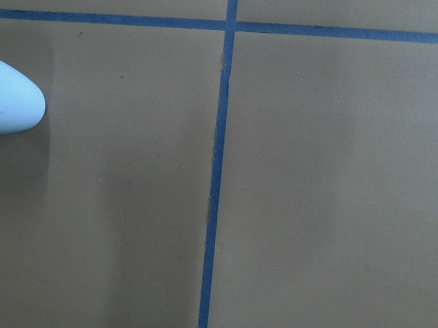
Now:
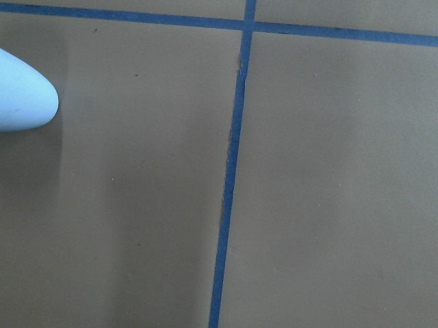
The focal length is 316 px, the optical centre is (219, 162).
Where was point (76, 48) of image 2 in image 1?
[62, 51]
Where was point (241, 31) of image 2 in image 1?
[223, 31]
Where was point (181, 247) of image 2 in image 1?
[170, 245]
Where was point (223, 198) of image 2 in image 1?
[210, 196]
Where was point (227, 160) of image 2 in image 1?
[213, 159]
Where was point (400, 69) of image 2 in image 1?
[380, 65]
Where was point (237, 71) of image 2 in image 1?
[221, 70]
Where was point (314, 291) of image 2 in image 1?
[302, 286]
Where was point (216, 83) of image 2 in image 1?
[200, 82]
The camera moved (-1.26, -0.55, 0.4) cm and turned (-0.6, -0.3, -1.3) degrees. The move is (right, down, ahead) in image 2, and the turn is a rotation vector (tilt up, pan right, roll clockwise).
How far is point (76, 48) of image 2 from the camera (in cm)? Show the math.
Match in image 1: (62, 51)
Lens distortion: small
Corrected for the turn = (62, 51) rotated by (0.6, 0.3, 1.3) degrees = (66, 44)
Shift in x = 66 - 76 = -10 px
Pixels from centre = 66 - 219 = -153 px
Depth = (focal length * move right - pixels from centre * move ahead) / shift = (316 * (-1.26) - (-153) * 0.4) / (-10) = (-398.16 - (-61.2)) / (-10) = -336.96 / (-10) = 33.7 cm
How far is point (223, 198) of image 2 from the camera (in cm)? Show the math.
Match in image 1: (210, 196)
Lens distortion: small
Corrected for the turn = (210, 196) rotated by (0.6, 0.3, 1.3) degrees = (211, 192)
Shift in x = 211 - 223 = -12 px
Pixels from centre = 211 - 219 = -8 px
Depth = (focal length * move right - pixels from centre * move ahead) / shift = (316 * (-1.26) - (-8) * 0.4) / (-12) = (-398.16 - (-3.2)) / (-12) = -394.96 / (-12) = 32.9 cm
